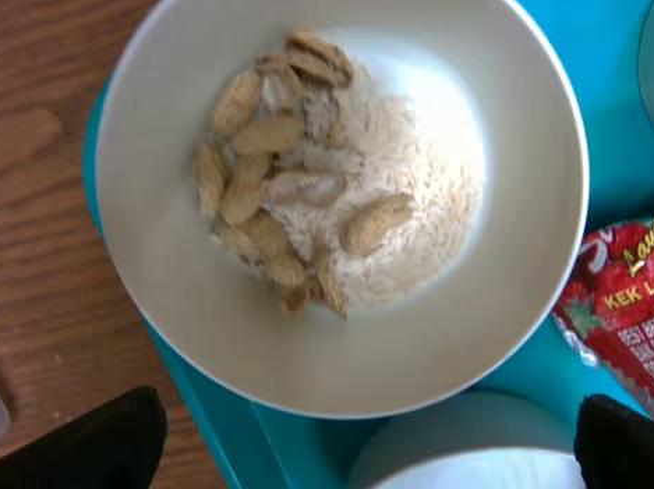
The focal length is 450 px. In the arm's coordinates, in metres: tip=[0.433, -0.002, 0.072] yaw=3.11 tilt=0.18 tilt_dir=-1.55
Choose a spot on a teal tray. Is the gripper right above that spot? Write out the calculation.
Teal tray: pixel (285, 453)
Spot straight below the gripper: (371, 296)
Error right in the image ≈ -0.035 m
Error up in the image ≈ -0.076 m
Image right, in the arm's axes = (cos(yaw), sin(yaw)) = (cos(3.11), sin(3.11)) = (-1.000, 0.032)
Image up, in the arm's axes = (-sin(yaw), cos(yaw)) = (-0.032, -1.000)
Move = error right · image right + error up · image up = -0.035 · (-1.000, 0.032) + (-0.076) · (-0.032, -1.000) = (0.037, 0.075) m
New position = tip + move = (0.433, -0.002) + (0.037, 0.075) = (0.470, 0.073) m
Distance to move = √(0.037² + 0.075²) = 0.084 m
Lined up (within 0.02 m)? 0.084 ≥ 0.02, so no
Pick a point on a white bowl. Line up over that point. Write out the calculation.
White bowl: pixel (375, 365)
Spot straight below the gripper: (371, 296)
Error right in the image ≈ 0.002 m
Error up in the image ≈ -0.015 m
Image right, in the arm's axes = (cos(yaw), sin(yaw)) = (cos(3.11), sin(3.11)) = (-1.000, 0.032)
Image up, in the arm's axes = (-sin(yaw), cos(yaw)) = (-0.032, -1.000)
Move = error right · image right + error up · image up = 0.002 · (-1.000, 0.032) + (-0.015) · (-0.032, -1.000) = (-0.002, 0.015) m
New position = tip + move = (0.433, -0.002) + (-0.002, 0.015) = (0.431, 0.013) m
Distance to move = √((-0.002)² + 0.015²) = 0.015 m
Lined up already (within 0.02 m)? 0.015 < 0.02, so yes
